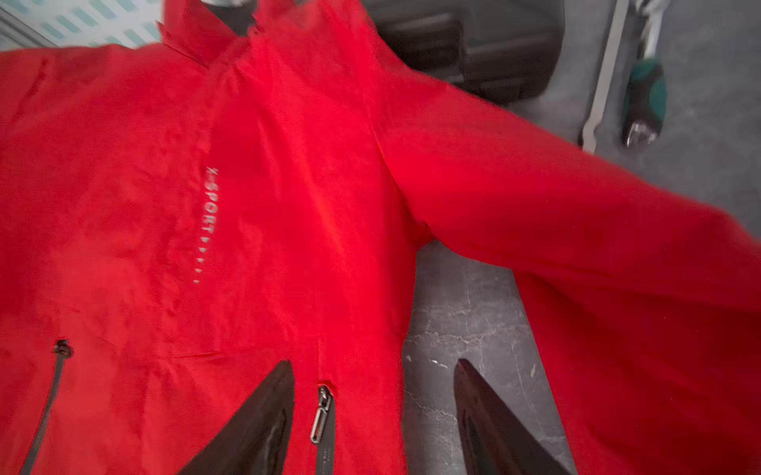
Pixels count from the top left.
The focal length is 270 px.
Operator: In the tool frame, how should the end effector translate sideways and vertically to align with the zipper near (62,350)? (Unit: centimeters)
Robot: 32.5 cm left, 14.0 cm down.
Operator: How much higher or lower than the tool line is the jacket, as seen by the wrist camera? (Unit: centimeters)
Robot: 1.6 cm up.
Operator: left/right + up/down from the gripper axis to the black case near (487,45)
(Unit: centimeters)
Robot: 8.6 cm right, 11.5 cm up.
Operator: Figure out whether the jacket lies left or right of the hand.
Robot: Left.
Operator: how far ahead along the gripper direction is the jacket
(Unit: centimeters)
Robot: 17.5 cm.
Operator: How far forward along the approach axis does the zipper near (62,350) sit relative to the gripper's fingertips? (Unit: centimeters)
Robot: 12.9 cm.
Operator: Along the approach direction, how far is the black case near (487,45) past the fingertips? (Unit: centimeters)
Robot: 18.2 cm.
